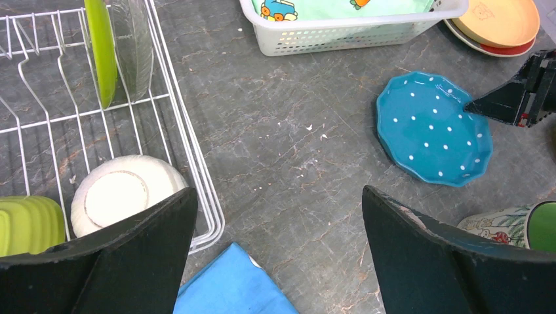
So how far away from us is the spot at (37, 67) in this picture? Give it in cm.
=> 38.2 cm
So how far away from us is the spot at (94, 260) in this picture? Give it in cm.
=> 6.7 cm
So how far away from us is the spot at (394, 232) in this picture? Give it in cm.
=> 10.5 cm
